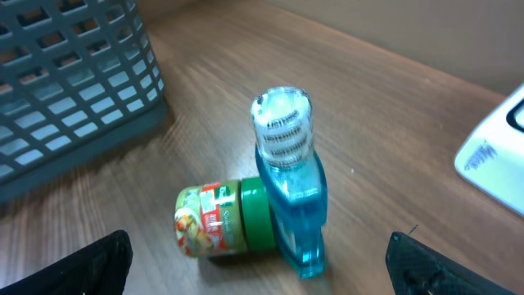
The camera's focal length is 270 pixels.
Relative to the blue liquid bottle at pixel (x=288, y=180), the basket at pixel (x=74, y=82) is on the left in the image.
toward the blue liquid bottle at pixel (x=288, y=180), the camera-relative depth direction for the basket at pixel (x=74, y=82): closer
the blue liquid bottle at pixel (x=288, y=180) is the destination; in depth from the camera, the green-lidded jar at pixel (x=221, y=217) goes closer
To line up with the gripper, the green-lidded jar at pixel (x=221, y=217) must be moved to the right in this image.
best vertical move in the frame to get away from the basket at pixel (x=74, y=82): down
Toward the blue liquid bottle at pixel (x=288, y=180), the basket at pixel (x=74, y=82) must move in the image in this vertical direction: down.
